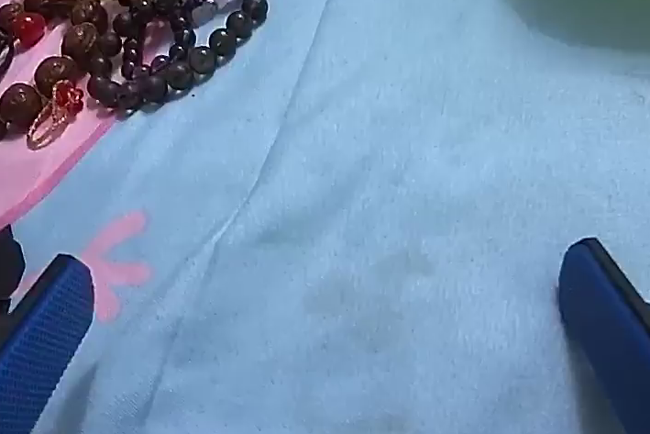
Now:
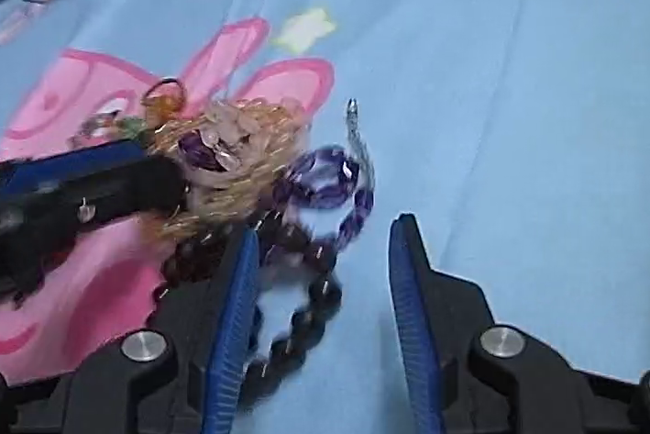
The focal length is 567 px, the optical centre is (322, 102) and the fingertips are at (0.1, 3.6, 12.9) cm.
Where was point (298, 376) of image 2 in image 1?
[233, 62]
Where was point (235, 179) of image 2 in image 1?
out of view
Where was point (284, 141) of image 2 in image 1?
out of view
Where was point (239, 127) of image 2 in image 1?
out of view
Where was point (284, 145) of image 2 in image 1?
out of view
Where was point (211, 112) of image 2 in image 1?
out of view
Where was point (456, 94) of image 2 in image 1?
out of view
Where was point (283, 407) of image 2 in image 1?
[220, 84]
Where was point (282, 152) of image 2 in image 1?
out of view
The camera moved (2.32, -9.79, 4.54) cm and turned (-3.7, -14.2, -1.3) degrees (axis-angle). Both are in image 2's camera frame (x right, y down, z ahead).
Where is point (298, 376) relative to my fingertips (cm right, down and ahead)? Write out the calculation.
In image 1: (233, 62)
Lens distortion: noticeable, but triangulation still works here
With the camera's turn undone = (233, 62) rotated by (3.7, 14.2, 1.3) degrees = (376, 25)
Shift in y = 25 - 376 = -351 px
Pixels from centre = 25 - 102 = -77 px
Depth = (focal length · move down - pixels from centre · move ahead) / shift = (567 · (-9.79) - (-77) · 4.54) / (-351) = (-5550.93 - (-349.58)) / (-351) = -5201.35 / (-351) = 14.8 cm
Right of the camera ≈ -0.7 cm
Down from the camera ≈ 7.8 cm
From the fingertips = (right, down, depth) - fingertips = (-0.7, 7.8, 14.8) - (0.1, 3.6, 12.9) = (-0.8, 4.2, 1.9) cm
Between the fingers? no
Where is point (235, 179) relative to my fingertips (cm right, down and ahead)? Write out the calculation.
In image 1: out of view, so can't triangulate
Depth by eye ≈ 17.6 cm
Right of the camera = (x - centre x) · depth / focal length = (235 - 322) · 17.6 / 567 = -2.7 cm
Down from the camera = (y - centre y) · depth / focal length = (179 - 102) · 17.6 / 567 = 2.4 cm
From the fingertips = (right, down, depth) - fingertips = (-2.7, 2.4, 17.6) - (0.1, 3.6, 12.9) = (-2.8, -1.2, 4.7) cm
Between the fingers? no
